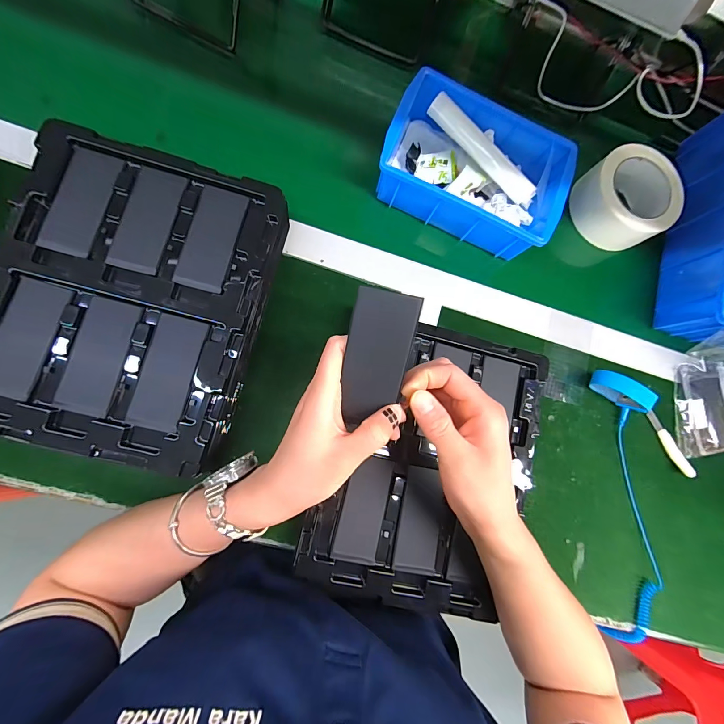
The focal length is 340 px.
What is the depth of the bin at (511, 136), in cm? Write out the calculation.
Opposite edges: (388, 128), (563, 210)
Actual span ≈ 22.1 cm
Span in the image = √((563 − 388)² + (210 − 128)²) = 193 px
Depth = focal length × actual span / span in the image = 340 × 22.1 / 193 = 38.9 cm
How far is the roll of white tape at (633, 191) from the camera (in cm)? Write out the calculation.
Opposite edges: (572, 223), (678, 171)
Actual span ≈ 14.6 cm
Span in the image = √((678 − 572)² + (223 − 171)²) = 118 px
Depth = focal length × actual span / span in the image = 340 × 14.6 / 118 = 42.1 cm
